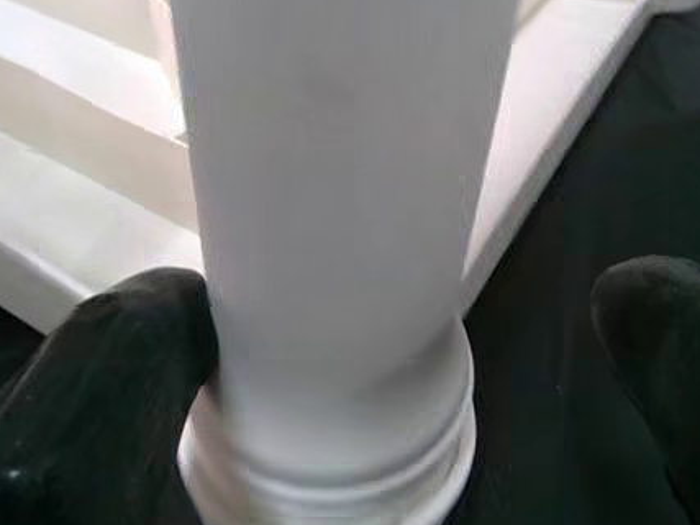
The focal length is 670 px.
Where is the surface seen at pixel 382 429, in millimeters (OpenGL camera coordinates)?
(5, -23, -94)

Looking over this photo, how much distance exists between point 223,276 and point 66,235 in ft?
0.347

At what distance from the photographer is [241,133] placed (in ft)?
0.221

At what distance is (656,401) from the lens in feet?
0.276

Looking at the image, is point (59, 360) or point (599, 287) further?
point (599, 287)

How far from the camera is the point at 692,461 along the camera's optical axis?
0.248ft

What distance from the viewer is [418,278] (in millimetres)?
80

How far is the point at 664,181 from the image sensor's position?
0.641 feet

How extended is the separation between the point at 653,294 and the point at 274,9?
0.060m

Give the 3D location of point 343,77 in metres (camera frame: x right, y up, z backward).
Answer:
(-0.001, 0.017, -0.062)

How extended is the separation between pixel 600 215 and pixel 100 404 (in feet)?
0.502

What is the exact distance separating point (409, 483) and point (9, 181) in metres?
0.145

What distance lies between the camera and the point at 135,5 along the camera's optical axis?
0.753 feet

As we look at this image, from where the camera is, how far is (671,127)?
0.709 ft

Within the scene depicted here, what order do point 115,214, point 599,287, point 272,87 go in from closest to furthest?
point 272,87 → point 599,287 → point 115,214

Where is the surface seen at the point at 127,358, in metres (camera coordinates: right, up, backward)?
(-0.023, -0.010, -0.070)

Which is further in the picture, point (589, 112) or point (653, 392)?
point (589, 112)

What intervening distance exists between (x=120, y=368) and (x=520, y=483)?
8.6cm

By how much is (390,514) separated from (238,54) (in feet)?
0.231

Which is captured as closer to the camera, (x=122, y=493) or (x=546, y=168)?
(x=122, y=493)

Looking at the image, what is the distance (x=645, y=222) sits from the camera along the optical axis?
18.3 cm

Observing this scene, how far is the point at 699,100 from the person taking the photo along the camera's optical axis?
0.229 meters

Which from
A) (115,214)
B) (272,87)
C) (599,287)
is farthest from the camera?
(115,214)
